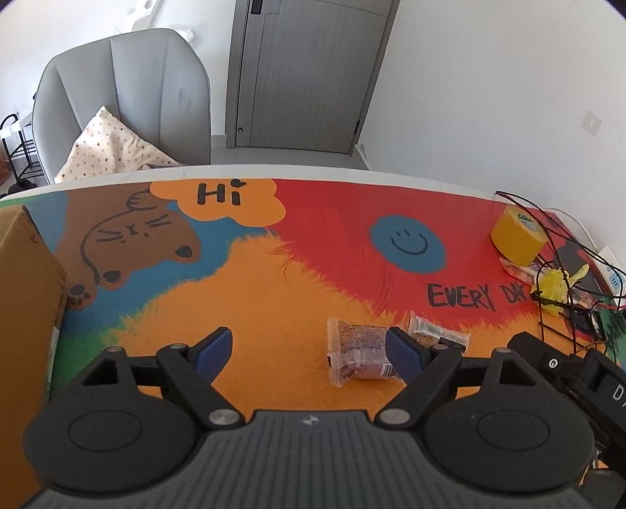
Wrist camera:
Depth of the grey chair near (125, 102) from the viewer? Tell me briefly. Roughly 0.535 metres from the viewpoint.
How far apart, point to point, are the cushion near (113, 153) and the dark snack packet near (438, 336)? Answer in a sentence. I'd say 0.716 metres.
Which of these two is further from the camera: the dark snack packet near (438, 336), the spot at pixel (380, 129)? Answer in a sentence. I'd go with the spot at pixel (380, 129).
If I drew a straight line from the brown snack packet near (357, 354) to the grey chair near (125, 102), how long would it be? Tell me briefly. Close to 0.753 metres.
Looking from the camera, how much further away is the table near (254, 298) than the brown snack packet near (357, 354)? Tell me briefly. About 0.041 metres further away.
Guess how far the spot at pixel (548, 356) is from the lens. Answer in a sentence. It's 0.103 metres away.
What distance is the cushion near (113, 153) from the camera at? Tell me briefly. About 0.531 metres from the camera.
